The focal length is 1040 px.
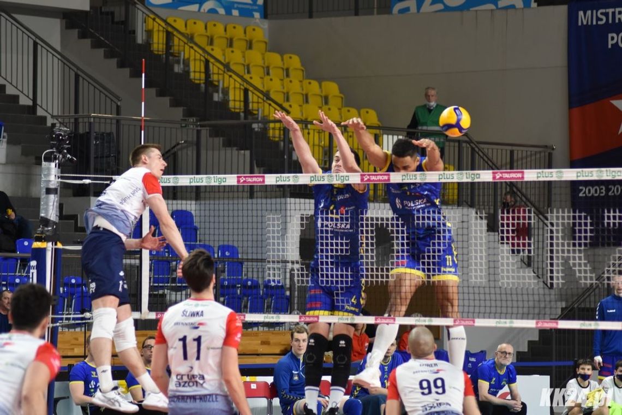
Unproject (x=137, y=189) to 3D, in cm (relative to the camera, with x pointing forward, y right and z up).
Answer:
(906, -151, 16)

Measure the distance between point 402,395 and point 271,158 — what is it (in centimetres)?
1213

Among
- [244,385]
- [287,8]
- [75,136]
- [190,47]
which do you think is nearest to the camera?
[244,385]

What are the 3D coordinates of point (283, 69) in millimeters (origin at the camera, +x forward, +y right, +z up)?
(23516, -610, 3126)

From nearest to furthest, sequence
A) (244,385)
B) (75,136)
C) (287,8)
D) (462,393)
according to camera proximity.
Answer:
(462,393) < (244,385) < (75,136) < (287,8)

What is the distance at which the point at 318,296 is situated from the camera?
9695 mm

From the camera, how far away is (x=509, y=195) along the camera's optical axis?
18.9m

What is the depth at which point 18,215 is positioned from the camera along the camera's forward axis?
58.1ft

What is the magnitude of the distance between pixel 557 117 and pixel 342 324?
13.8 metres

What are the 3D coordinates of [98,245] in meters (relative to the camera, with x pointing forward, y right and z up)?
(8.95, -1.83, -0.33)

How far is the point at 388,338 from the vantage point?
9477 millimetres

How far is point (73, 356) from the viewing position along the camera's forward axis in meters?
14.3

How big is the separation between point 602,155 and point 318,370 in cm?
1335

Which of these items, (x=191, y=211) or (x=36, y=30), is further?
(x=36, y=30)

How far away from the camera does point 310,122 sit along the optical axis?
52.5 ft

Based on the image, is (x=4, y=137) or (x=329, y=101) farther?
(x=329, y=101)

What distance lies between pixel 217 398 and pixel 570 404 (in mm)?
8361

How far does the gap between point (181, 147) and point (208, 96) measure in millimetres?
2354

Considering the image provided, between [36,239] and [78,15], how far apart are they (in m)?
13.1

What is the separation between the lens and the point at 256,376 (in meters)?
14.4

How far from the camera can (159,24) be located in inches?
848

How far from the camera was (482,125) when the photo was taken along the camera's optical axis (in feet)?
74.7

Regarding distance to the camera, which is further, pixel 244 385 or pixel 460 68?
pixel 460 68
